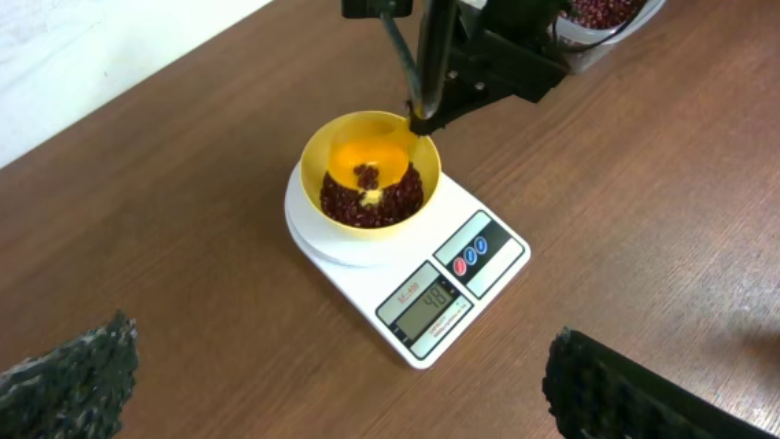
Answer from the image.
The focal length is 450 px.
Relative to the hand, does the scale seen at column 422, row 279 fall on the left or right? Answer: right
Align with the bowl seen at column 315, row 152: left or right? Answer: left
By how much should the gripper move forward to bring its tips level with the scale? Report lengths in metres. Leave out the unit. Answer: 0.247
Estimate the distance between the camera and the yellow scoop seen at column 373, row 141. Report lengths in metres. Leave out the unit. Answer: 0.367
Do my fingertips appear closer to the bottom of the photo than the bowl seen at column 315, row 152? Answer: yes
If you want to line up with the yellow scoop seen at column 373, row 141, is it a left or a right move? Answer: right
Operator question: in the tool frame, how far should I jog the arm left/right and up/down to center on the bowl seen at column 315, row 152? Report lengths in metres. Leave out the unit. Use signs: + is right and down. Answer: [-0.030, 0.072]
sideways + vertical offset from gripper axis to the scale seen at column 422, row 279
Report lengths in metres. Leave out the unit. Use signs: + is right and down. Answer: [0.064, 0.167]
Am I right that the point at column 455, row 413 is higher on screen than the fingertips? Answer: no
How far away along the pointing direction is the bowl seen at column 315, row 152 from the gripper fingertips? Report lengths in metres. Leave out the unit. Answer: 0.304
